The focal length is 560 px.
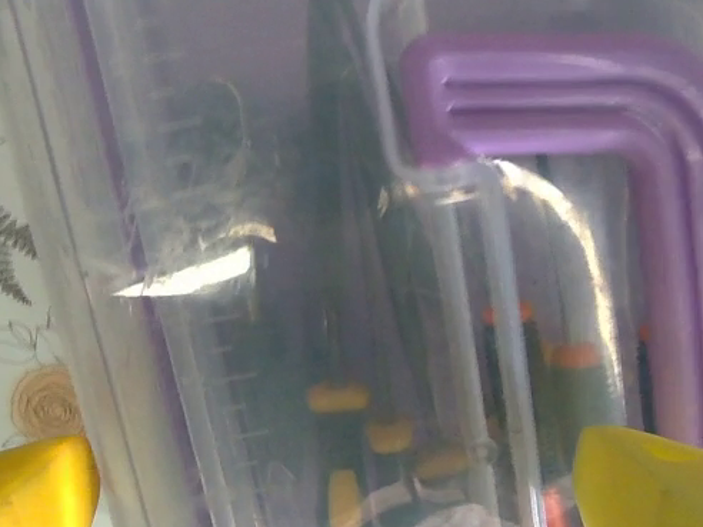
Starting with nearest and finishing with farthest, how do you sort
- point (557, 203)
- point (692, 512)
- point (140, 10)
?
point (692, 512) → point (140, 10) → point (557, 203)

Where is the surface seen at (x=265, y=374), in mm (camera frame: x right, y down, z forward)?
(-34, 43, 215)

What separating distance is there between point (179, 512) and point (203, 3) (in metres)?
0.196

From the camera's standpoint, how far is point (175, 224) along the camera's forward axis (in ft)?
0.669

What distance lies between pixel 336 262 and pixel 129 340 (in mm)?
85

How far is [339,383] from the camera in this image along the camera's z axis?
0.216 meters

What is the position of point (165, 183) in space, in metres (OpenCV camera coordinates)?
(-0.069, -0.029, 0.202)

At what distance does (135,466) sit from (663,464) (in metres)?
0.200

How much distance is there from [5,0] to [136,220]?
0.297 ft

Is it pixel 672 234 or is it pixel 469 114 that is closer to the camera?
pixel 469 114

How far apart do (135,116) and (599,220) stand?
0.178 metres

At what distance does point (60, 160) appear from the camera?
199 millimetres

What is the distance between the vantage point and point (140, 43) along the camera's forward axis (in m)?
0.194

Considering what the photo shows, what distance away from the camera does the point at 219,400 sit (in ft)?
0.709

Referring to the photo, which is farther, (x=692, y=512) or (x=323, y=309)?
(x=323, y=309)

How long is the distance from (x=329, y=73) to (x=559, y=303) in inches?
4.87

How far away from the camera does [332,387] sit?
0.709 feet

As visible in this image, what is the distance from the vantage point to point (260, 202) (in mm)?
204

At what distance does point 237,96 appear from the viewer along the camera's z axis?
198 millimetres

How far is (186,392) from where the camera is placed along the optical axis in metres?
0.215

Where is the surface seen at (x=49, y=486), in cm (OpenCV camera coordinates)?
(-4.3, 3.2, 7.7)

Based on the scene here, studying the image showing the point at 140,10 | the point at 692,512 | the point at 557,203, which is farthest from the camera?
the point at 557,203

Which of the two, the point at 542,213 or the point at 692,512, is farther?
the point at 542,213
